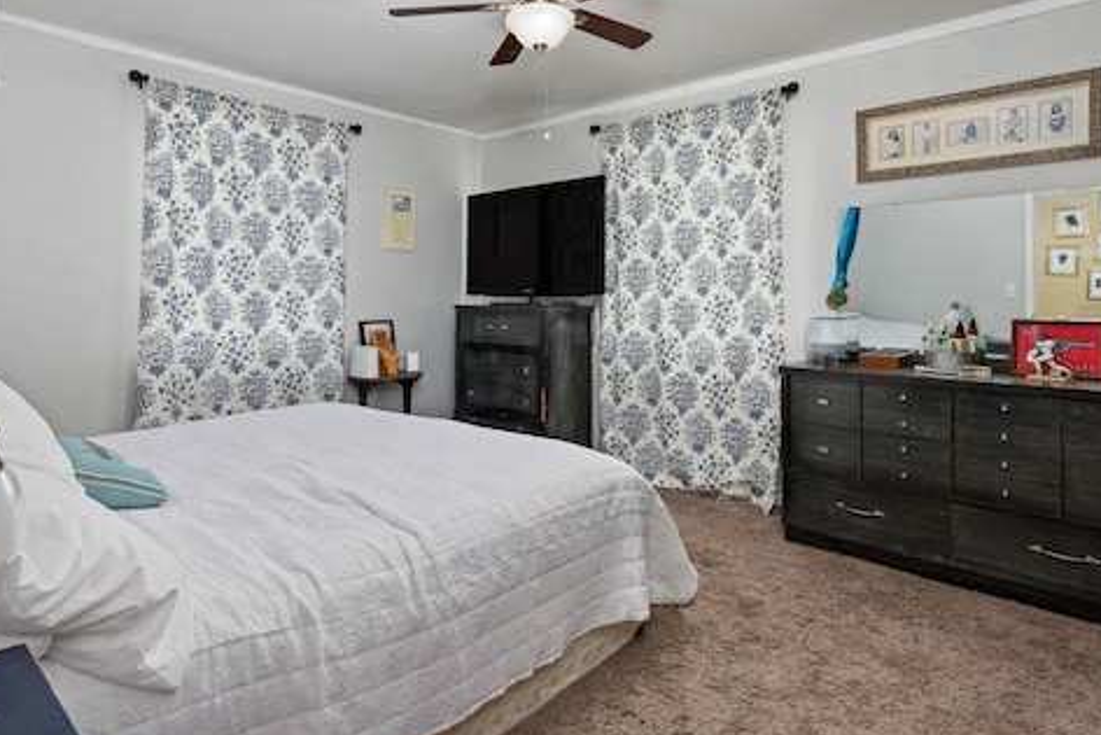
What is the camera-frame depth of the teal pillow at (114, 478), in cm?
177.2
